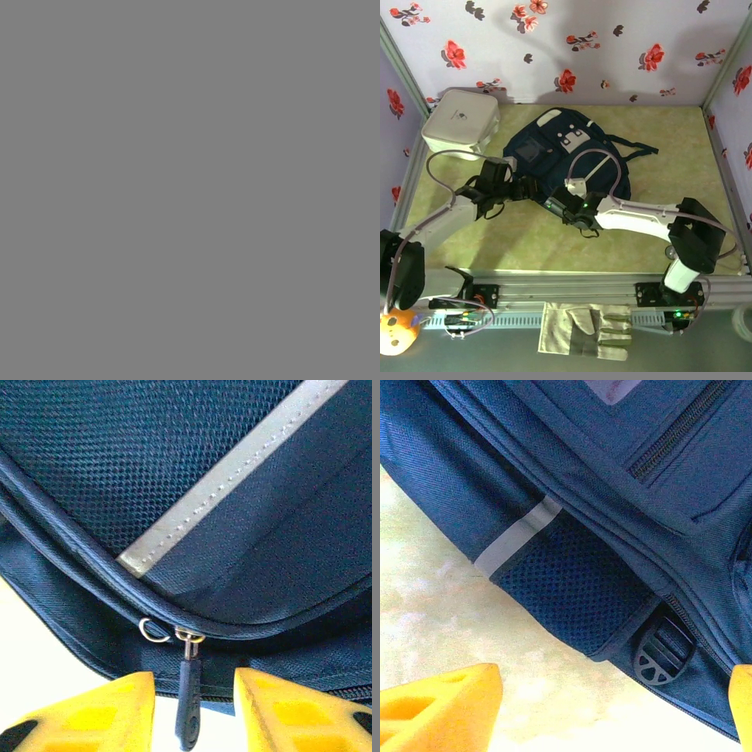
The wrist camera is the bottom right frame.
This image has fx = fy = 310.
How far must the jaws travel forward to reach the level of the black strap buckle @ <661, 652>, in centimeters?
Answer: 5cm more.
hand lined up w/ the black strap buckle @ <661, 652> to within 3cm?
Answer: Nope.
